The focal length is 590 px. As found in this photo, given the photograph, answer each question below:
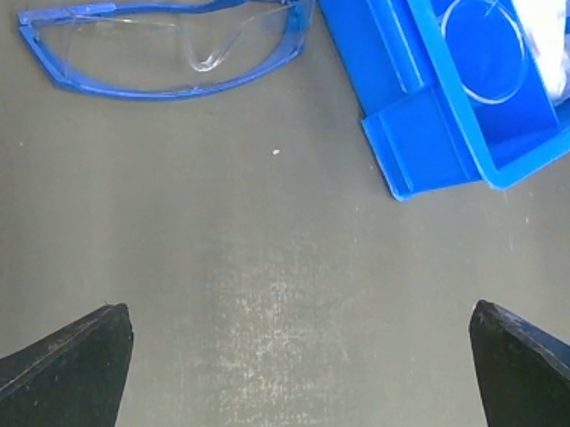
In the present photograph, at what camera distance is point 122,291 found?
11.35 inches

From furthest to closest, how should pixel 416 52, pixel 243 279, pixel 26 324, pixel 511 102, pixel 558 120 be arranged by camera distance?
1. pixel 511 102
2. pixel 558 120
3. pixel 243 279
4. pixel 416 52
5. pixel 26 324

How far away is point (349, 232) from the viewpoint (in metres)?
0.35

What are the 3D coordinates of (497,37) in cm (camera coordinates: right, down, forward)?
(11.7, -9.7, 32.7)

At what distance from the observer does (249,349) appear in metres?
0.31

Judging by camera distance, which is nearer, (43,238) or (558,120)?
(43,238)

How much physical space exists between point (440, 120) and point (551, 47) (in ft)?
0.39

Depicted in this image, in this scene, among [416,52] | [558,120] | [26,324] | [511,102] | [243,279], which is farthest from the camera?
[511,102]

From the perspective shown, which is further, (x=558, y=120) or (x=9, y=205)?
(x=558, y=120)

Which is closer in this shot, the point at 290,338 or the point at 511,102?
the point at 290,338

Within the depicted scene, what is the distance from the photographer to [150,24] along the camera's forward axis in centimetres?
30.9

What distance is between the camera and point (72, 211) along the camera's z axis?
11.11 inches

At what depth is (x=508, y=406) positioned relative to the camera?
4.66 inches

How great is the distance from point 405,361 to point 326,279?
74mm

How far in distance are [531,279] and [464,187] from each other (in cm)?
8.6

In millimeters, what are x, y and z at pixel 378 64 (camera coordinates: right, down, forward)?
(51, -81, 324)

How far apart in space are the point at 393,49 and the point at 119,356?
21.6 centimetres

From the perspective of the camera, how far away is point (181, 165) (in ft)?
1.01

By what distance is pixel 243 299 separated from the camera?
0.32m

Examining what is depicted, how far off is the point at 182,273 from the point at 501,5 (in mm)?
222

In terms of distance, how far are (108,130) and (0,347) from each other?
0.11 meters

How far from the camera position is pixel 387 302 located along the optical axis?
355mm

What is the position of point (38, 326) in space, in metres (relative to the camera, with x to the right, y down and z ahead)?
(-0.113, 0.052, 0.270)
